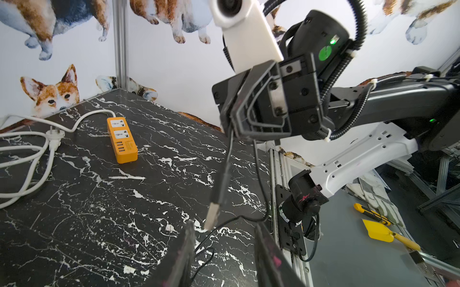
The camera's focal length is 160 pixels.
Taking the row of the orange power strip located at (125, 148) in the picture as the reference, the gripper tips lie below it.
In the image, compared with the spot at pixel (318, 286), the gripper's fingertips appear higher.
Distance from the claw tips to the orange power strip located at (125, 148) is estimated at 16.9 inches.
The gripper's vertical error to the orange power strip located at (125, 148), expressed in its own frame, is 5.0 inches down.
